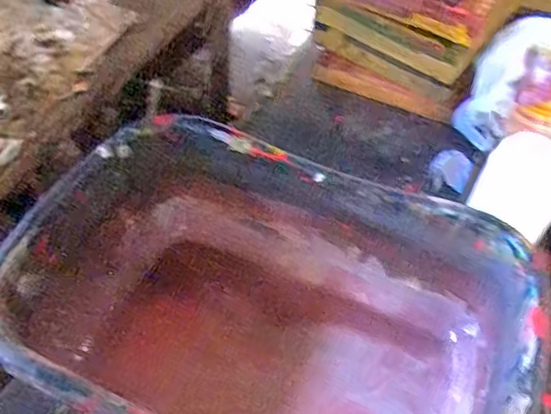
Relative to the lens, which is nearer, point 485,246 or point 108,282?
point 485,246

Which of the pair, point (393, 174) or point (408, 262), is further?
point (393, 174)

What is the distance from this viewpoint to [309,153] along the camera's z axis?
85.1 cm

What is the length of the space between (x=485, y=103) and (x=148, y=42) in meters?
0.935

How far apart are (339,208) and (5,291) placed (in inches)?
13.46

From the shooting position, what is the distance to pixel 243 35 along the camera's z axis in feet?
8.817

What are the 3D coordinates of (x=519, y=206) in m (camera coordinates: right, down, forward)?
(0.291, 0.000, 0.651)

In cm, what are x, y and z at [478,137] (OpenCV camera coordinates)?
(30.5, -10.2, 83.0)

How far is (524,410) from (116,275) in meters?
0.451

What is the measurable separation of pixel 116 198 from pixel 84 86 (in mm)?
720

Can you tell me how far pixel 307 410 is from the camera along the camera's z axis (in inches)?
22.26

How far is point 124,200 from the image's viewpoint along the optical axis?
631 mm

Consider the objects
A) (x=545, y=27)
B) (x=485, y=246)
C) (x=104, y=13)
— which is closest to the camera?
(x=485, y=246)

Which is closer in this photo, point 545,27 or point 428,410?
point 428,410

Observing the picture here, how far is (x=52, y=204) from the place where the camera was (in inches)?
21.12

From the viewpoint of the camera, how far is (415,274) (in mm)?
623

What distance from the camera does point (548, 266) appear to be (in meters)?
0.723

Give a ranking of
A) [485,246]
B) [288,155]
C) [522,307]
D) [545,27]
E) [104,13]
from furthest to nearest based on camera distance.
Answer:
1. [104,13]
2. [545,27]
3. [288,155]
4. [485,246]
5. [522,307]

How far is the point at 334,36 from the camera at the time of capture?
937 mm

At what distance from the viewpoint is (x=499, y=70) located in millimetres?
769

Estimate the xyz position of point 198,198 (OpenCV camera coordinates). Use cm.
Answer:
(-9.2, -0.8, 68.5)

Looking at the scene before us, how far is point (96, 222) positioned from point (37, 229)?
92mm
